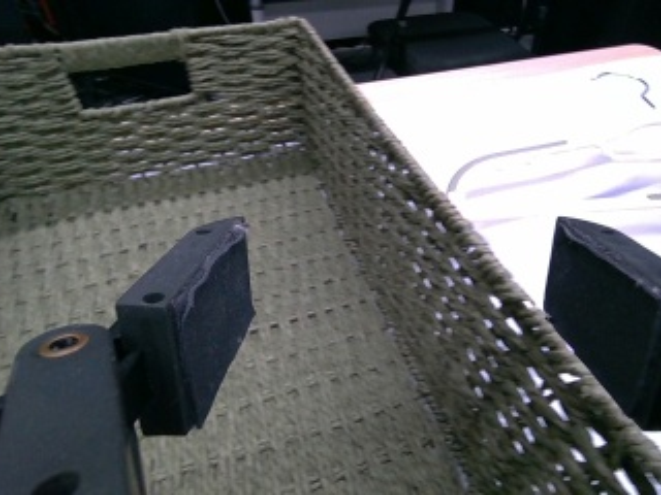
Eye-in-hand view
I need to know which of the point at [341, 386] and the olive-green woven basket seen at [368, 256] is farther from the camera.

The olive-green woven basket seen at [368, 256].

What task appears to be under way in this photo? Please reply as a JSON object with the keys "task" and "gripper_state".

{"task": "possibly grasping the basket by its side wall", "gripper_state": "open"}

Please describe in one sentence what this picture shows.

The picture shows the two dark jaws of an open gripper on either side of the wall of an empty olive-green woven basket, which is beside a brightly lit white surface with a white clothes hanger on it.

depth from camera for the point at [360, 403]
No need to be exact.

24 cm.

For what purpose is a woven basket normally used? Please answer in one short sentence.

It is normally used for storing or carrying items.

For this image, determine the depth of the point at [145, 110]. No need to be exact.

36 cm.

